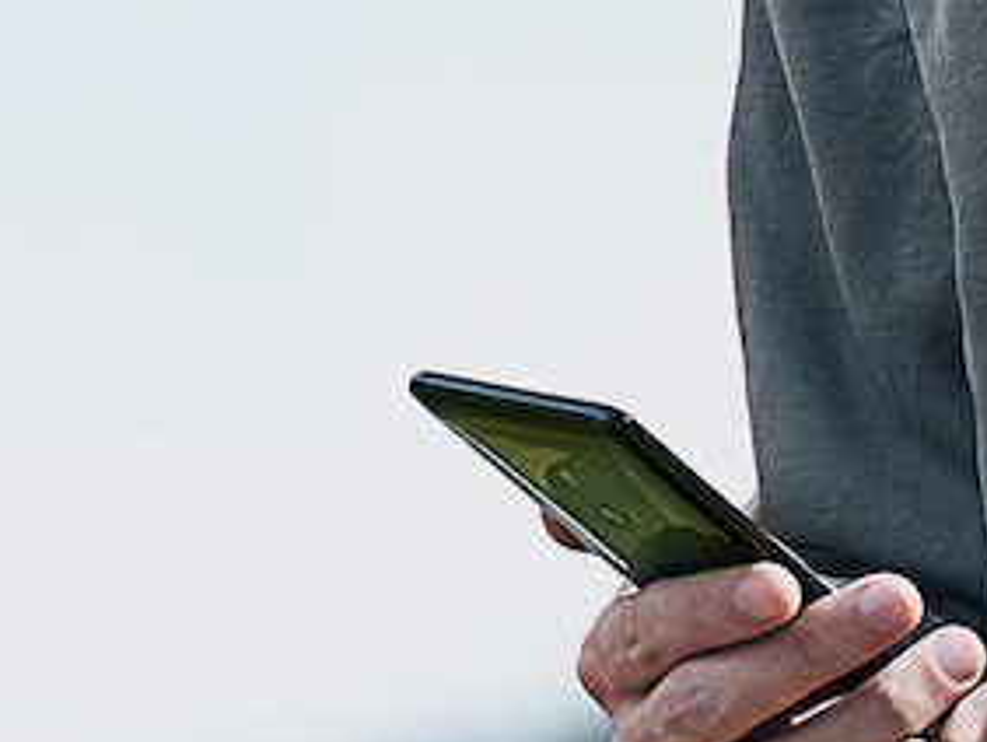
Prompt: At what distance from the camera does the spot at column 901, row 330 appear (mm)? A rough figure will do. Format: JSON
Response: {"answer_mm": 1259}

Prompt: At what distance from the camera does the smartphone appear (mm)? A rough figure will do. Format: JSON
Response: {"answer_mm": 1036}

Prompt: At what distance from the camera does the spot at column 778, row 421 appear (mm)? A rough figure will do. Format: JSON
Response: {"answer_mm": 1270}

Prompt: At what distance from the camera does the spot at column 666, row 519 appear (mm)? A rough figure will do. Format: JSON
Response: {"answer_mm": 1044}

Prompt: At what distance from the camera does the spot at column 645, row 663 appear (mm)? A rough figure will do. Format: JSON
Response: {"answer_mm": 1079}

Prompt: If you measured straight from the spot at column 666, row 519 to the smartphone at column 607, row 481 with a ruler, what would you get (mm)? A rough figure will do. Format: JSON
Response: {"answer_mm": 18}

Prompt: If you measured straight from the spot at column 778, row 421 to the spot at column 901, row 330 with a ruler, what would you get (mm)? A rough figure will do. Format: JSON
Response: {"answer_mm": 46}

